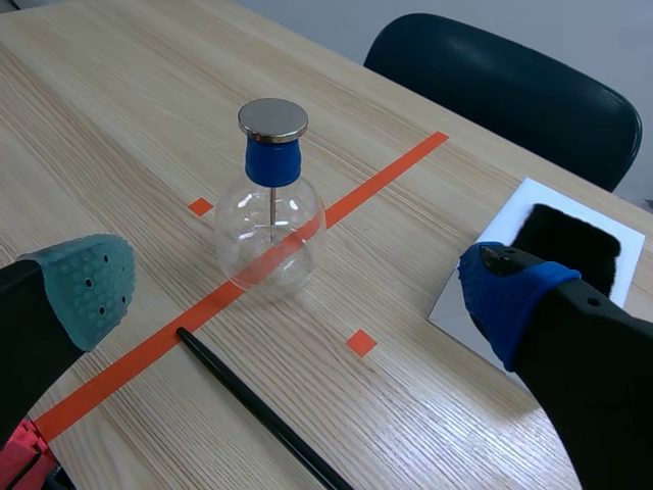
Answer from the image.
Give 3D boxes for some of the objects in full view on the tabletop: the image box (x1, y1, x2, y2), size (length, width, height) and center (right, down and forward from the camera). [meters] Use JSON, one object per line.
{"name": "clear glass bottle", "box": [215, 99, 324, 293], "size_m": [0.075, 0.073, 0.154], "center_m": [-0.044, -0.020, 0.311]}

